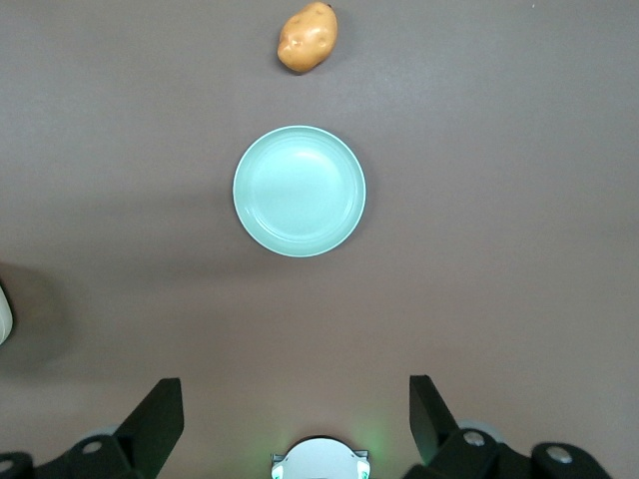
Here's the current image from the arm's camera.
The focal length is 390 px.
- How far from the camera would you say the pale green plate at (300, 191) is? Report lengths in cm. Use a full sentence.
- The camera sees the pale green plate at (300, 191) at a depth of 58.9 cm.
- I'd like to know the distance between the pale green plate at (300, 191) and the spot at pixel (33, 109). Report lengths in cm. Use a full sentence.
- distance from the pale green plate at (300, 191) to the spot at pixel (33, 109) is roughly 40.6 cm
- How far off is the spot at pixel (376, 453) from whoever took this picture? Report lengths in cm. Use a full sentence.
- In camera coordinates, the spot at pixel (376, 453) has a depth of 73.9 cm.
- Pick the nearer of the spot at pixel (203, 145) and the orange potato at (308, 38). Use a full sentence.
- Between the orange potato at (308, 38) and the spot at pixel (203, 145), the nearer to the camera turns out to be the orange potato at (308, 38).
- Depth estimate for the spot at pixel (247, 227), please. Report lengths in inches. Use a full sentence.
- Measured from the camera, the spot at pixel (247, 227) is 23.2 in away.
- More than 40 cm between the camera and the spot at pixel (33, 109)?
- yep
